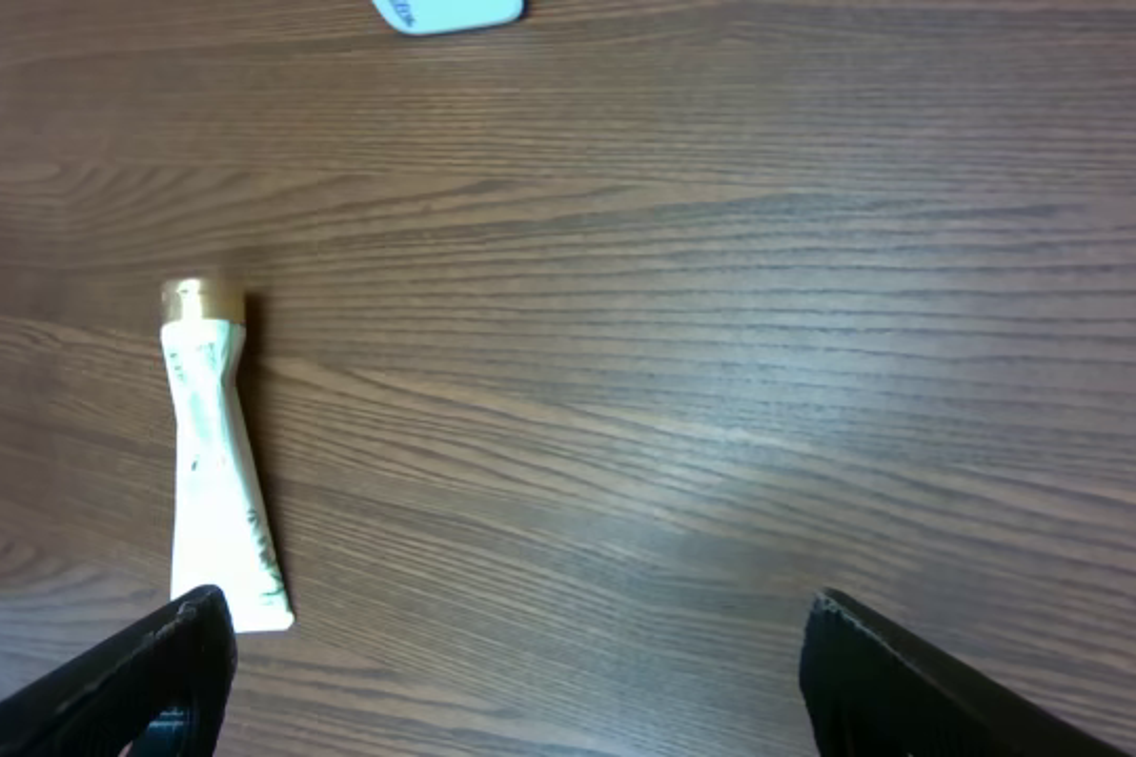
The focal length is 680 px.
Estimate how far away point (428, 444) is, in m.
0.391
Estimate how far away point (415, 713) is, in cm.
37.6
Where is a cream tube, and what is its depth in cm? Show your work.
Location: (221, 537)
Edge pixels: (181, 279), (236, 630)
Apparent size = sqrt((236 - 181)^2 + (630 - 279)^2) = 355 px
True size: about 20.8 cm
Depth = focal length * true size / apparent size = 680 * 20.8 / 355 = 39.8 cm
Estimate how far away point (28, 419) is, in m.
0.506
